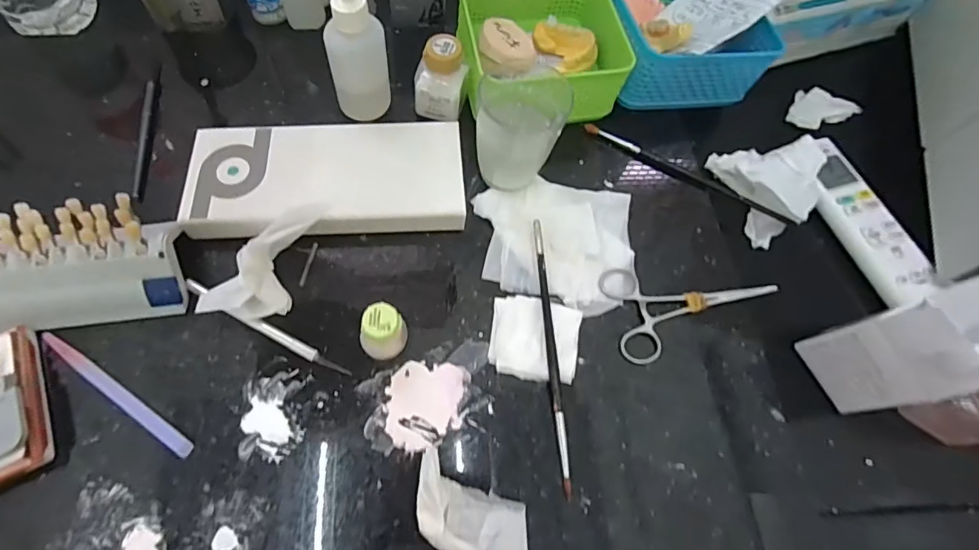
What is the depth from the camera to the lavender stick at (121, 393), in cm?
33.8
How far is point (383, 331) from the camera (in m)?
0.33
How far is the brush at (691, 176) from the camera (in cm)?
42.6
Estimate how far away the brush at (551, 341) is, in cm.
35.3
